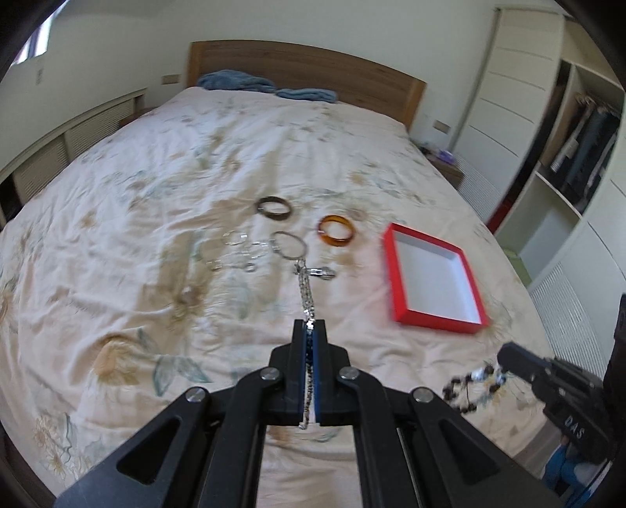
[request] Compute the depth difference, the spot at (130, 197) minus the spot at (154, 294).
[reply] 128 millimetres behind.
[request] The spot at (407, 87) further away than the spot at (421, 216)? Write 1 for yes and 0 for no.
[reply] 1
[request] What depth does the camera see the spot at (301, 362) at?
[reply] Looks like 87 millimetres.
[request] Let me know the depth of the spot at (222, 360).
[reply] It's about 263 millimetres away.
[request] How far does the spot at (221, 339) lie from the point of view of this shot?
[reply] It's about 282 millimetres away.
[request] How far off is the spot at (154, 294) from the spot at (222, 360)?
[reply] approx 130 millimetres
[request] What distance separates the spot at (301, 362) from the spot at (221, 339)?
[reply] It comes to 231 millimetres.
